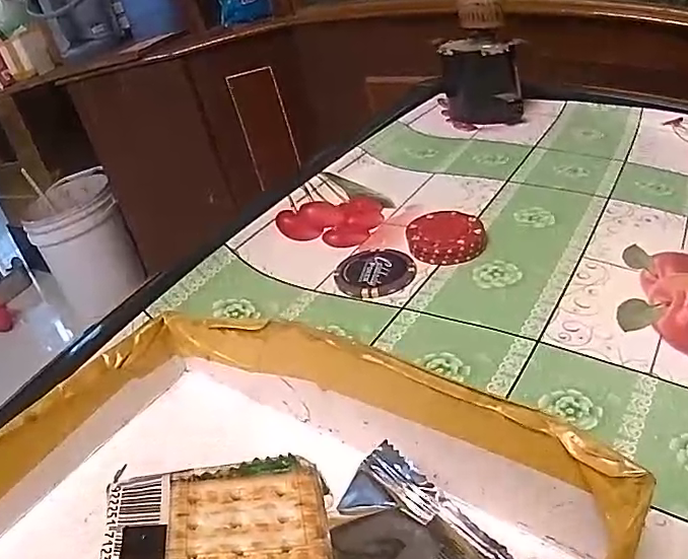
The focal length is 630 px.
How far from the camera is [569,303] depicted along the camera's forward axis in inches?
9.94

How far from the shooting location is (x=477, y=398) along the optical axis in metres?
0.154

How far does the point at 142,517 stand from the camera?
4.41 inches

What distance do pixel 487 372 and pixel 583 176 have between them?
18.4 cm

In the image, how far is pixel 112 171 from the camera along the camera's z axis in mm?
1572

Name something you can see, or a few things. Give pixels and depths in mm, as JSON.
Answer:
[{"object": "yellow-rimmed tray", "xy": [393, 370], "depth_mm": 169}]

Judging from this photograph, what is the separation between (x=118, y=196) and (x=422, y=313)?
4.976ft

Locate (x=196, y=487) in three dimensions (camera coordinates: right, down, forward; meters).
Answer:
(-0.030, 0.042, 0.120)

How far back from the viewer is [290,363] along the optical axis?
19.9 cm

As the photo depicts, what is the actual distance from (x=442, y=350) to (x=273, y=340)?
0.241ft

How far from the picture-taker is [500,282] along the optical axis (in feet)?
0.895

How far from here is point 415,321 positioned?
0.848ft

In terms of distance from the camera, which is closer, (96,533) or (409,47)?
(96,533)

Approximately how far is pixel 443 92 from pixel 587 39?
0.655 metres

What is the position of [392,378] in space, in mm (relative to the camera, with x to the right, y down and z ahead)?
(13, 27, 170)

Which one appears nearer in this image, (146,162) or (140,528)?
(140,528)

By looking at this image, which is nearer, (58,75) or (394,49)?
(394,49)

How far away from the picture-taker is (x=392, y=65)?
3.964ft
